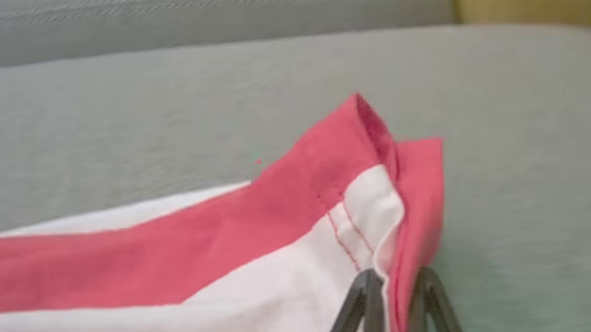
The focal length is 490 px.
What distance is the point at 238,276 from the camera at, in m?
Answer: About 0.159 meters.
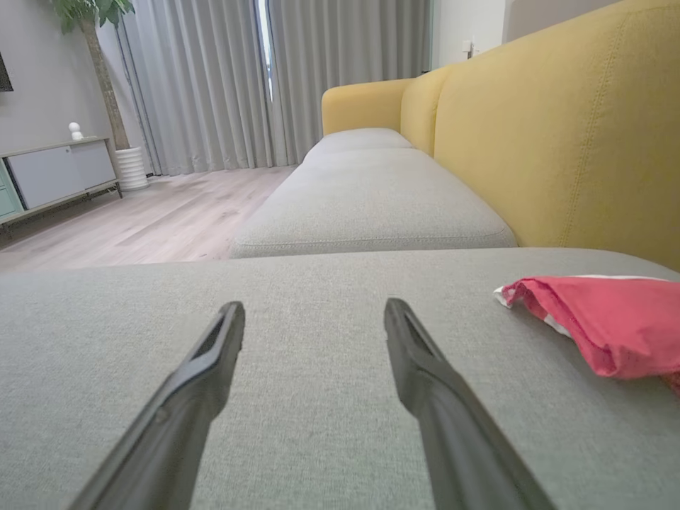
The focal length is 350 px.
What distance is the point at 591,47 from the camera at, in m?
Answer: About 0.539 meters.
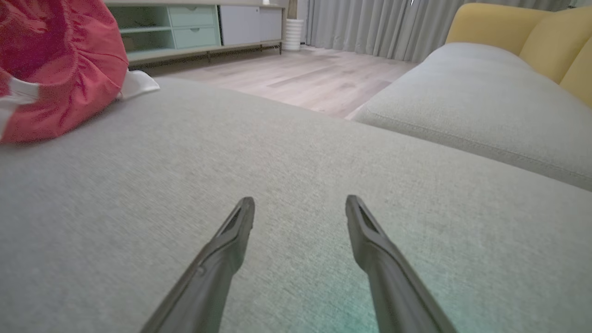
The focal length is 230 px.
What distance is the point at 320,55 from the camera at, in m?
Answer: About 2.884 meters.
